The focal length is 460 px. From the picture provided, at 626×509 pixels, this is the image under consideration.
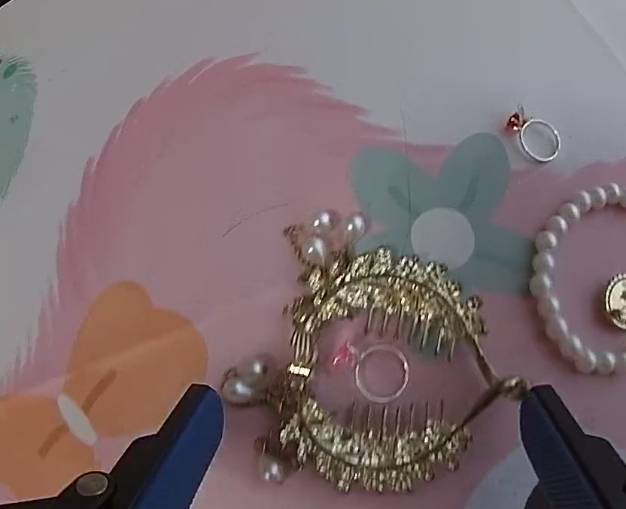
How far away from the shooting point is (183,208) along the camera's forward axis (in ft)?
0.52

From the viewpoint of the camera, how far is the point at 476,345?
0.442 ft

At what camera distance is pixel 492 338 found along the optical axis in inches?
5.35

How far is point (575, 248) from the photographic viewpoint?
141 millimetres

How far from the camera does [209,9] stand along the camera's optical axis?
7.39 inches

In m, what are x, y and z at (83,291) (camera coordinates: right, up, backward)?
(-0.084, -0.013, -0.154)

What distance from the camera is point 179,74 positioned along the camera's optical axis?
0.581 ft

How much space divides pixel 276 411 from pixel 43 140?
0.498 ft

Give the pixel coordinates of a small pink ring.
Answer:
(382, 374)

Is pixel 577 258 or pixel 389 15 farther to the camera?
pixel 389 15

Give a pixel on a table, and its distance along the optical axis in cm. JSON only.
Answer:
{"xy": [311, 73], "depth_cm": 17.1}

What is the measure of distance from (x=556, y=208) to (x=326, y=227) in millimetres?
81

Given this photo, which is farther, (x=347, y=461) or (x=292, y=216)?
(x=292, y=216)

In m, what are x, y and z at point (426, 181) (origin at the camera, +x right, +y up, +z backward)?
(0.039, 0.025, -0.153)

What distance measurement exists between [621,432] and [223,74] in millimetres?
200

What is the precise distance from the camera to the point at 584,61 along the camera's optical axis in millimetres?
164

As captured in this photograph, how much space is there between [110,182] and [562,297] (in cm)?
16.9

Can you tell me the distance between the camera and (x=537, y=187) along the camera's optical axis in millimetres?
149

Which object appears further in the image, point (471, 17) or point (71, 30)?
point (71, 30)
